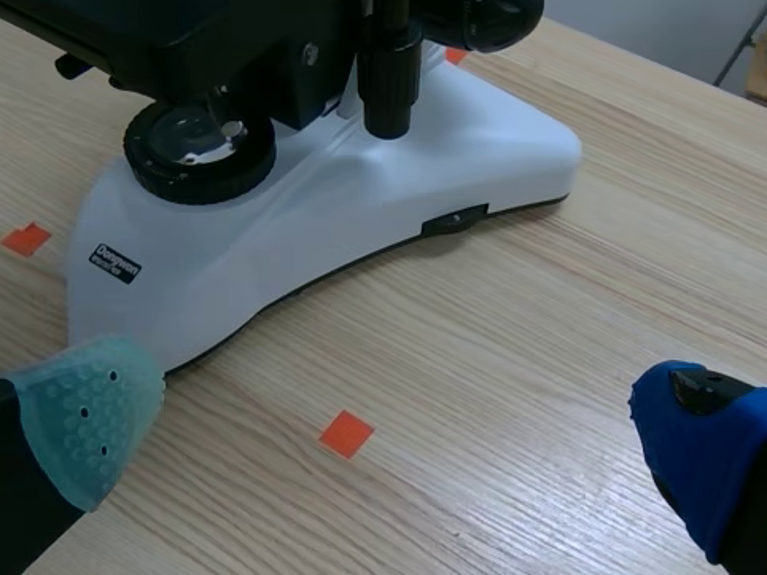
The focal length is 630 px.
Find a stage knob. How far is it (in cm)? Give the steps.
Pixel: (387, 61)
Edges: (356, 61), (418, 65)
Size in pixels = sqrt((418 - 356)^2 + (65 - 61)^2) = 62 px
Physical size ≈ 2.6 cm
Depth = focal length * physical size / size in pixels = 630 * 2.6 / 62 = 26.4 cm
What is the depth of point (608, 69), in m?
0.469
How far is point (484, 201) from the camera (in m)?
0.357
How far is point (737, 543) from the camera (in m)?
0.094
